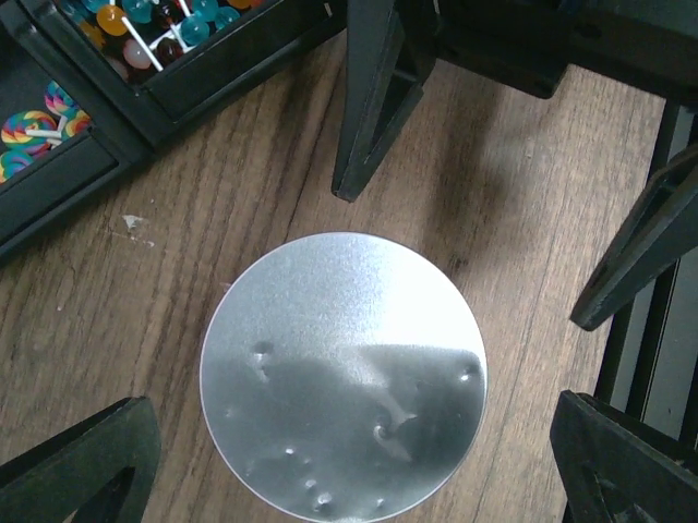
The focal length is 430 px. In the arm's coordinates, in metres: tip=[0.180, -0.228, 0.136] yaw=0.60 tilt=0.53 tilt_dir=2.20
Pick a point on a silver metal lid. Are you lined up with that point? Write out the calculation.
Silver metal lid: pixel (345, 367)
Going straight down, the gripper lands at: (358, 395)
Gap right in the image ≈ -0.004 m
Gap up in the image ≈ 0.009 m
Image right, in the arm's axes = (cos(yaw), sin(yaw)) = (cos(0.60), sin(0.60)) = (0.825, 0.565)
Image up, in the arm's axes = (-sin(yaw), cos(yaw)) = (-0.565, 0.825)
Move = gap right × image right + gap up × image up = -0.004 × (0.825, 0.565) + 0.009 × (-0.565, 0.825) = (-0.008, 0.005) m
Target = tip + move = (0.180, -0.228) + (-0.008, 0.005) = (0.172, -0.223) m
Length of the move = √((-0.008)² + 0.005²) = 0.009 m
Lined up (within 0.02 m)? 0.009 < 0.02, so yes
